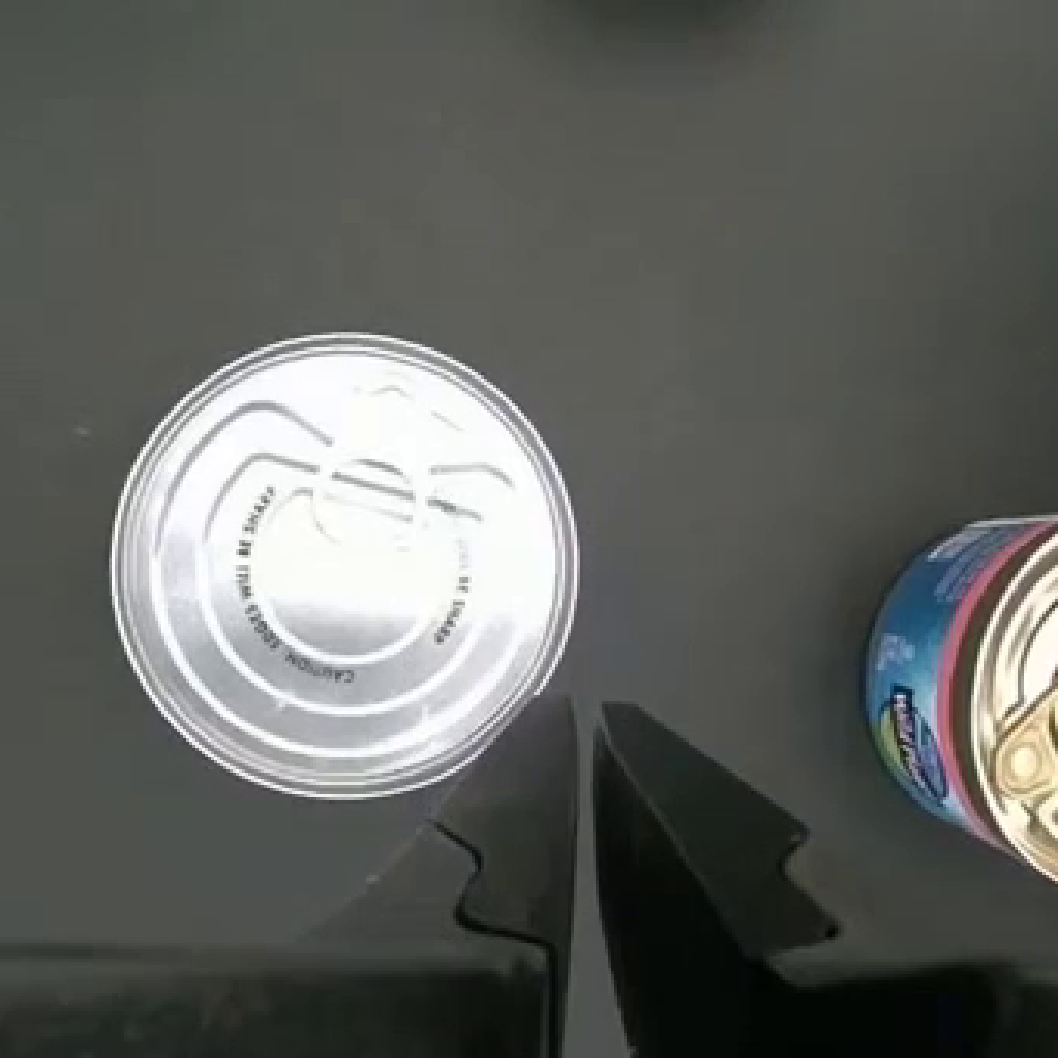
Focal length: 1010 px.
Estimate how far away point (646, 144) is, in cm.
23.0
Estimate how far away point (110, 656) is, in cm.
20.6
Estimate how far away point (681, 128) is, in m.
0.23
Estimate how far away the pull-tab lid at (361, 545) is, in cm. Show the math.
Real span ≈ 8.3 cm
Edges: (179, 728), (506, 401)
Span in the image = sqrt((506 - 179)^2 + (728 - 401)^2) = 462 px
Distance from the camera = focal length * real span / span in the image = 1010 * 8.3 / 462 = 18.1 cm
